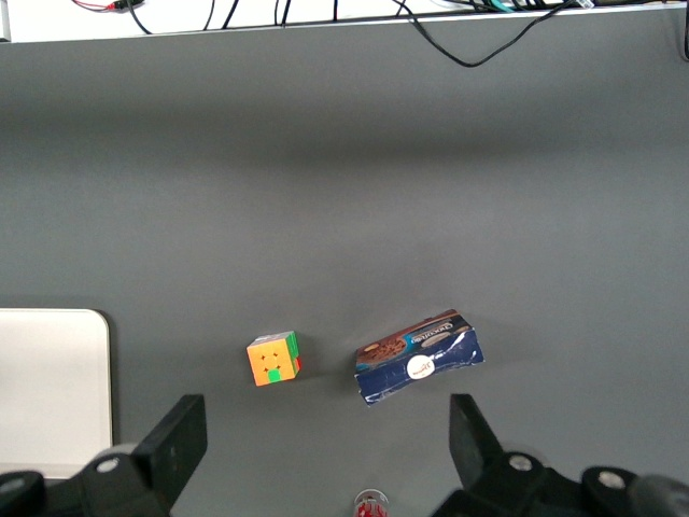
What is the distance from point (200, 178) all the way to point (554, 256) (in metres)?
0.53

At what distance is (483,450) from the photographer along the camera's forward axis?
10.7 centimetres

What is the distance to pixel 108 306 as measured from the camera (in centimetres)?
64.3

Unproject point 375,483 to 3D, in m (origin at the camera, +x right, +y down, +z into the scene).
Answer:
(0.036, 0.343, 0.646)

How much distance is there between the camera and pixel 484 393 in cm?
63.8

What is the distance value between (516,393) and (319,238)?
371mm

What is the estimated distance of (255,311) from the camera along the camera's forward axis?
636 mm

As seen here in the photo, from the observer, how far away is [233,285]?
634 millimetres

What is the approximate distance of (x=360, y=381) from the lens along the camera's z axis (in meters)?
0.52

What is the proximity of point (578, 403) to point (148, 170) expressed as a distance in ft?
2.37

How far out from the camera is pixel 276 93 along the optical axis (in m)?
0.62

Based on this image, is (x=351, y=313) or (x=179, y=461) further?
(x=351, y=313)

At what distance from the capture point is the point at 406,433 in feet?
2.10

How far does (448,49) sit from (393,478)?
63.4cm

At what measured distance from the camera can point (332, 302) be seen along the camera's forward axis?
634 millimetres

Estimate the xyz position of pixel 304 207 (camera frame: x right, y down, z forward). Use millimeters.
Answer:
(-69, -70, 627)

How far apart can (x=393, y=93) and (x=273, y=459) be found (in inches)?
22.49

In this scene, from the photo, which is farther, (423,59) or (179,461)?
(423,59)

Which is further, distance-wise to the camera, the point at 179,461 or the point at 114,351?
the point at 114,351

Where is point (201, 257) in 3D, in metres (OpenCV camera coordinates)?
(-0.221, 0.004, 0.632)

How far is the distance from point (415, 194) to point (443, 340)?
0.716 ft
